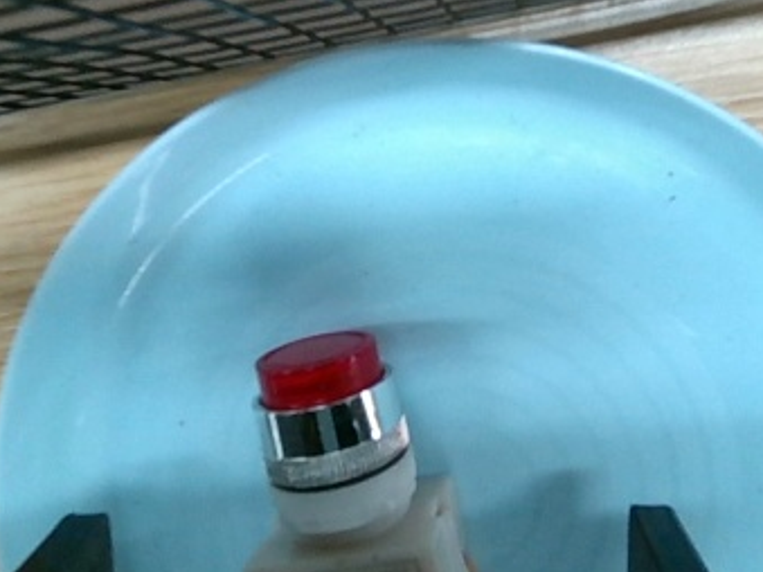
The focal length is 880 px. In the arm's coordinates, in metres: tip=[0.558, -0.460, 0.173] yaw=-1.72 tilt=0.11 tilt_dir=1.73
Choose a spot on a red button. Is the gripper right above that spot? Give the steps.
Red button: pixel (345, 516)
Where the gripper would land: (375, 529)
Error right in the picture ≈ -0.004 m
Error up in the picture ≈ 0.006 m
Picture right, in the arm's axes = (cos(yaw), sin(yaw)) = (cos(-1.72), sin(-1.72)) = (-0.149, -0.989)
Picture up, in the arm's axes = (-sin(yaw), cos(yaw)) = (0.989, -0.149)
Move = error right × picture right + error up × picture up = -0.004 × (-0.149, -0.989) + 0.006 × (0.989, -0.149) = (0.007, 0.003) m
Target = tip + move = (0.558, -0.460) + (0.007, 0.003) = (0.565, -0.457) m
Length of the move = √(0.007² + 0.003²) = 0.008 m
Lined up (within 0.02 m)? 0.008 < 0.02, so yes
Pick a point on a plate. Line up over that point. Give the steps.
Plate: pixel (671, 325)
Where the gripper would land: (375, 529)
Error right in the picture ≈ 0.058 m
Error up in the picture ≈ 0.034 m
Picture right, in the arm's axes = (cos(yaw), sin(yaw)) = (cos(-1.72), sin(-1.72)) = (-0.149, -0.989)
Picture up, in the arm's axes = (-sin(yaw), cos(yaw)) = (0.989, -0.149)
Move = error right × picture right + error up × picture up = 0.058 × (-0.149, -0.989) + 0.034 × (0.989, -0.149) = (0.025, -0.062) m
Target = tip + move = (0.558, -0.460) + (0.025, -0.062) = (0.583, -0.522) m
Length of the move = √(0.025² + (-0.062)²) = 0.067 m
Lined up already (within 0.02 m)? 0.067 ≥ 0.02, so no
